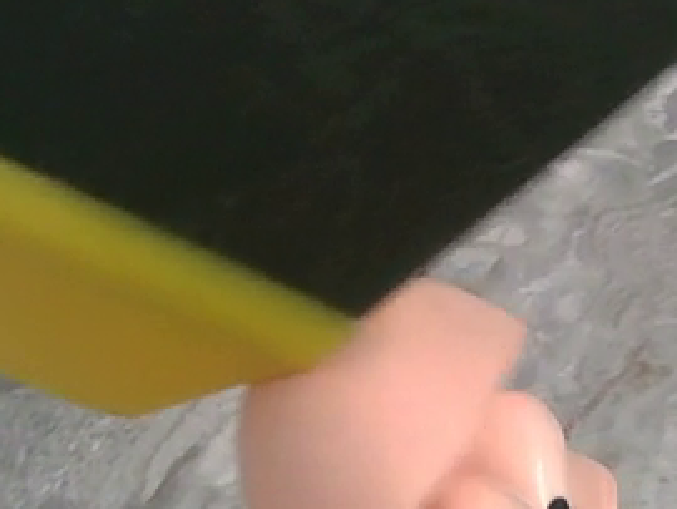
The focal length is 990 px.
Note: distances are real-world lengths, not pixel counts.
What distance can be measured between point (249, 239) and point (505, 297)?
26.8 centimetres

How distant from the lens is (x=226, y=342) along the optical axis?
0.230 feet

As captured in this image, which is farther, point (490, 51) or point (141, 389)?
point (141, 389)

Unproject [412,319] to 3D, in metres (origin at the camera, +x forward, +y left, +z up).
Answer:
(0.075, -0.006, -0.005)

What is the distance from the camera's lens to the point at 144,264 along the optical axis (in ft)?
0.217

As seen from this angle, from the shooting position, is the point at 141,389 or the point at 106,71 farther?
the point at 141,389

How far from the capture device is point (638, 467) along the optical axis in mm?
278

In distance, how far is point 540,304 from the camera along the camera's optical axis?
0.324 metres

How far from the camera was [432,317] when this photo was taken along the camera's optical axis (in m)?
0.076

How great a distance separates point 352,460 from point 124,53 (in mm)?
30

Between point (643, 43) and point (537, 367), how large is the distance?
0.847 feet

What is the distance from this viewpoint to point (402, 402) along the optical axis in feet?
0.228

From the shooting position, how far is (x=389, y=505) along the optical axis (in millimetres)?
67

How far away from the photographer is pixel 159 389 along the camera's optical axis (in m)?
0.082

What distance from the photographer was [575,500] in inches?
3.55

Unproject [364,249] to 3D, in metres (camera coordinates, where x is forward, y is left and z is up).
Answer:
(0.065, -0.002, 0.000)

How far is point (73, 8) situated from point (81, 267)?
1.8 cm

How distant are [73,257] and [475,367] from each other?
0.098 feet

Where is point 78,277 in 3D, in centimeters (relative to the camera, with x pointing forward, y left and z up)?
(6.8, 1.7, -0.2)
